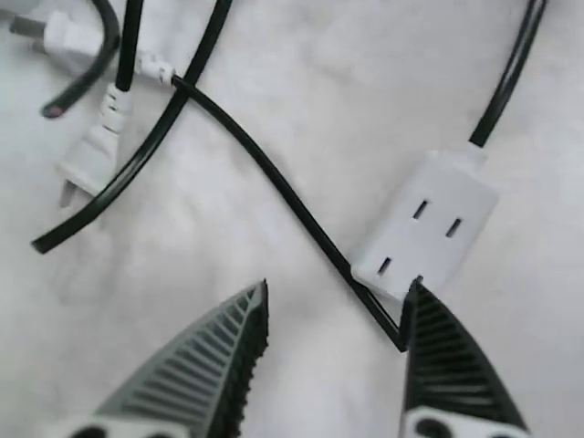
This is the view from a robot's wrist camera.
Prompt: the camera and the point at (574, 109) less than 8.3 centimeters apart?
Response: no

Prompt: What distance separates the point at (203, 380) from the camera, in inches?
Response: Approximately 4 inches.

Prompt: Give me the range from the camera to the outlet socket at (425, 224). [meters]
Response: That's 0.15 meters.

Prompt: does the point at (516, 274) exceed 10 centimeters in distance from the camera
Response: yes

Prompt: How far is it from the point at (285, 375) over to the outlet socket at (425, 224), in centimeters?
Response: Close to 8 centimeters.

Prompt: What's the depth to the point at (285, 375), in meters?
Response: Close to 0.17 meters.

